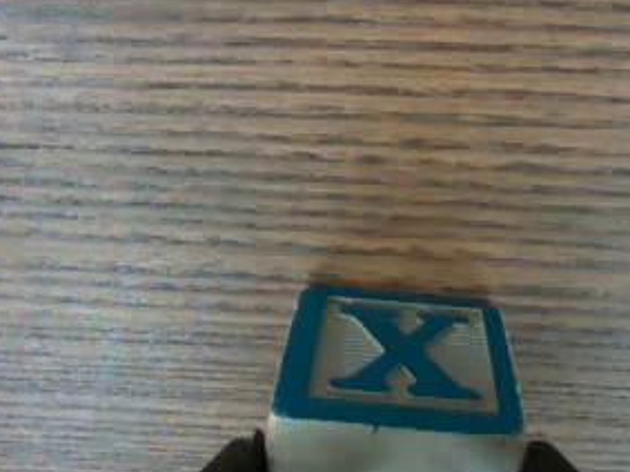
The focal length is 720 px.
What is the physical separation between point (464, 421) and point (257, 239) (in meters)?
0.04

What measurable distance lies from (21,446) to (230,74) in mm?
78

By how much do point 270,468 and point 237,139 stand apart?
1.69 inches

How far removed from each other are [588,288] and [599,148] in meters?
0.02

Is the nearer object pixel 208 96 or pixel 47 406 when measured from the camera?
pixel 208 96

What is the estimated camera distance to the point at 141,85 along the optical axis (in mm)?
98

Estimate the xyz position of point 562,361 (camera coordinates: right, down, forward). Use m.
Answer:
(0.039, 0.020, 0.110)

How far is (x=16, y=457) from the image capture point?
132 millimetres

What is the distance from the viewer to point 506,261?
103mm

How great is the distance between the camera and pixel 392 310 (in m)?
0.10

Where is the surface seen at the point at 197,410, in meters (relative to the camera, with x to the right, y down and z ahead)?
(-0.019, 0.029, 0.122)

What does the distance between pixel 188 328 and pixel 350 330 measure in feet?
0.10

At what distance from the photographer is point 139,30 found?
95mm

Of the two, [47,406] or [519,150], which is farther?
[47,406]

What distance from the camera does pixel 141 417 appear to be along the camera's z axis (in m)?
0.12

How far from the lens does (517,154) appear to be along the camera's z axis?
9.6 cm

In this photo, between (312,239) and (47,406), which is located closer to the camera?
(312,239)

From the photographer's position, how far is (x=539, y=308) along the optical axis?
0.11 m

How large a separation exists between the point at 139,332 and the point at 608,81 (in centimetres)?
7.9

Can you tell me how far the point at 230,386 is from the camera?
11.9 centimetres

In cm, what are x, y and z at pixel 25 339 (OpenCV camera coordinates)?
(-4.5, 1.6, 12.0)
